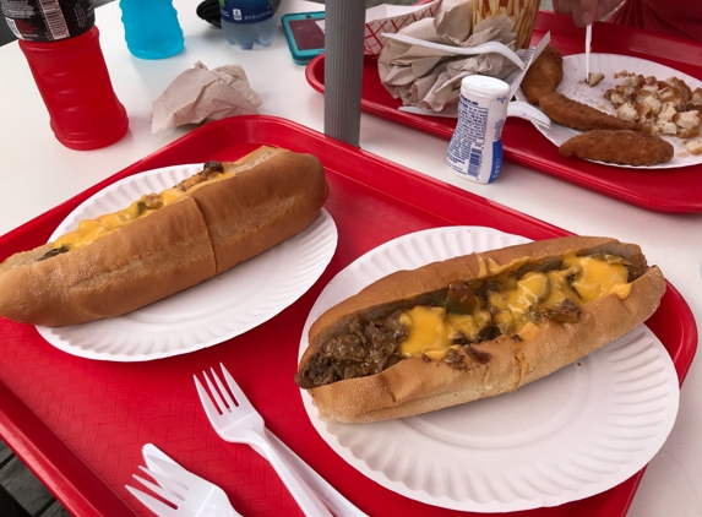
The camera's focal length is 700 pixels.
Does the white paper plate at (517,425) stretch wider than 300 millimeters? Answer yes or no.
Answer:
no
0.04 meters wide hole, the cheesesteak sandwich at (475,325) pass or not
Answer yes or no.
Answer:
no
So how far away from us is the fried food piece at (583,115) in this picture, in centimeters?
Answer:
65
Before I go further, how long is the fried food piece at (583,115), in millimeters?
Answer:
107
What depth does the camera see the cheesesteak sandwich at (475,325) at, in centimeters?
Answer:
44
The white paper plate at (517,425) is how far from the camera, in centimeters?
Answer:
41
